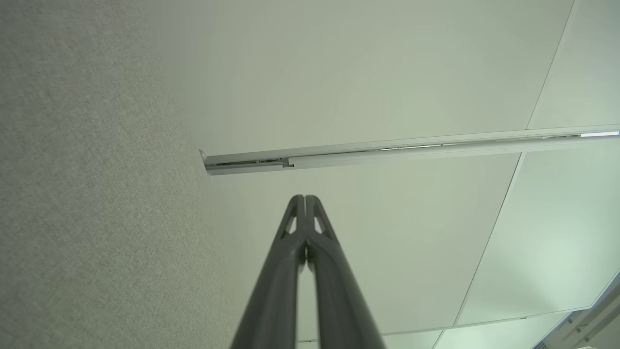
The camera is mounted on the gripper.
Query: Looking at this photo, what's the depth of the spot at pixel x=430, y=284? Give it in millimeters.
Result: Looks like 1064 millimeters.
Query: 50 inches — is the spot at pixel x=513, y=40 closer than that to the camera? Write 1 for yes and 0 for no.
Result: 1
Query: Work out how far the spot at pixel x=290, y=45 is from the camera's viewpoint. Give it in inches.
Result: It's about 23.1 inches away.
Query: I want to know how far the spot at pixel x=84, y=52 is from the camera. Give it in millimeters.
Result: 173 millimeters, roughly.
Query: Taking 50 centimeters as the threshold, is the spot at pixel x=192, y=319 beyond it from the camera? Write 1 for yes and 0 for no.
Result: 0
